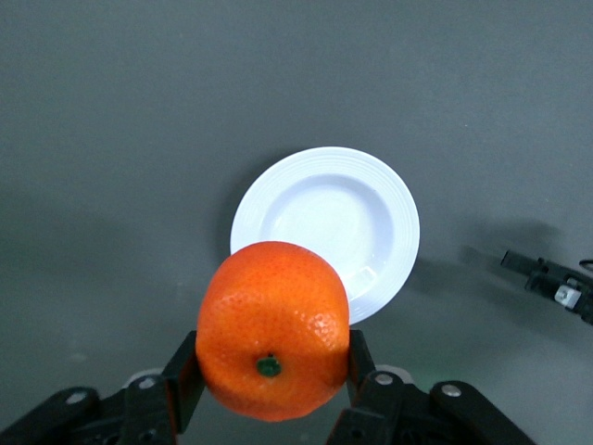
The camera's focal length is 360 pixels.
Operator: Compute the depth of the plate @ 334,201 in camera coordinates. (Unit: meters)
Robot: 0.427 m
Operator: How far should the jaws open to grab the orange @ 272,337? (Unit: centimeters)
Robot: 5.6 cm
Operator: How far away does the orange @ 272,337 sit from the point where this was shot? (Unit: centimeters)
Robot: 12.1 cm
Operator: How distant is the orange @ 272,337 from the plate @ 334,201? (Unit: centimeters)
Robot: 31.8 cm
